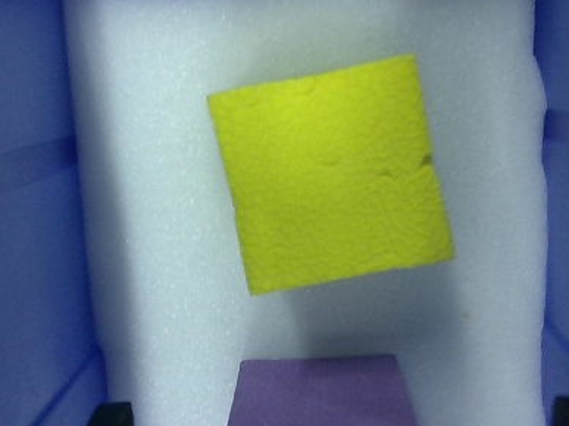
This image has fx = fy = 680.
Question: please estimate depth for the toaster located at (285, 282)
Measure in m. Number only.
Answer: not found

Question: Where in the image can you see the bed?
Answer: no bed in view

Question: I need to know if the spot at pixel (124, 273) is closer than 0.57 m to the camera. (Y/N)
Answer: Y

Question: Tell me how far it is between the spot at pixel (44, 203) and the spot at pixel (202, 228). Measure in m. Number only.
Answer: 0.057

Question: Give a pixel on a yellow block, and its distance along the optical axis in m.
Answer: (333, 174), 0.187 m

